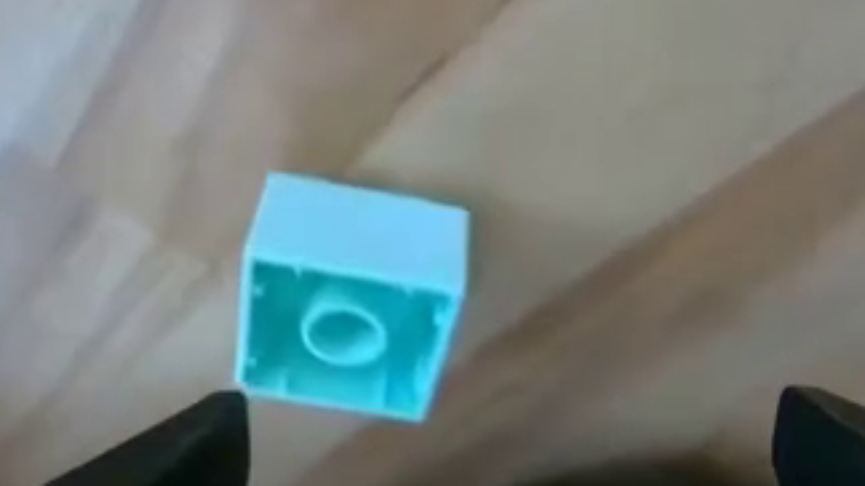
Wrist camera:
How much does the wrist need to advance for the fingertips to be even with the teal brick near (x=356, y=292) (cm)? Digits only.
2.5
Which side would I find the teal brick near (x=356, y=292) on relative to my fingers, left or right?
left
